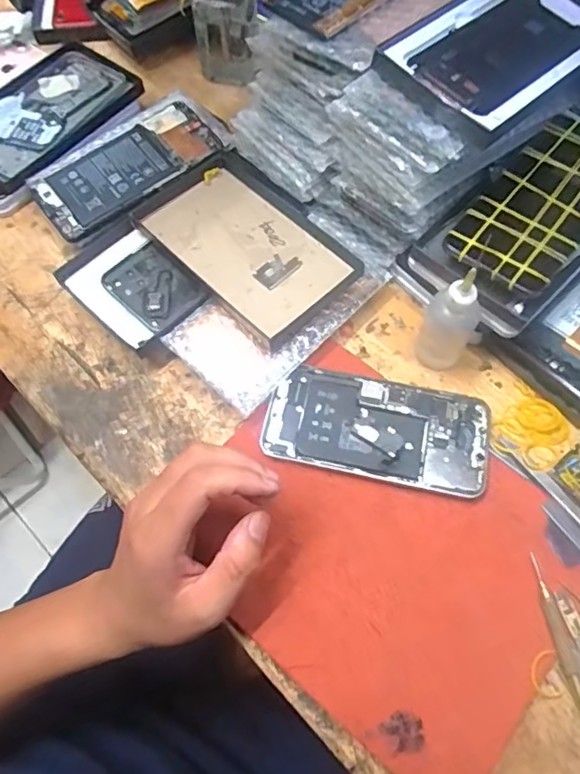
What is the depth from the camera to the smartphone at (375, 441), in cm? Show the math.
Opposite edges: (266, 407), (488, 452)
True size across the view ≈ 16.7 cm
Apparent size = sqrt((488 - 266)^2 + (452 - 407)^2) = 227 px
Focal length ≈ 570 px
Depth = focal length * true size / apparent size = 570 * 16.7 / 227 = 41.9 cm
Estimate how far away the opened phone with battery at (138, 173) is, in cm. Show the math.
Opposite edges: (47, 216), (207, 112)
True size across the view ≈ 17.2 cm
Apparent size = sqrt((207 - 47)^2 + (216 - 112)^2) = 191 px
Depth = focal length * true size / apparent size = 570 * 17.2 / 191 = 51.3 cm
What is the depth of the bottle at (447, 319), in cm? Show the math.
Opposite edges: (474, 267), (430, 369)
True size across the view ≈ 8.0 cm
Apparent size = sqrt((474 - 430)^2 + (369 - 267)^2) = 111 px
Depth = focal length * true size / apparent size = 570 * 8.0 / 111 = 41.1 cm
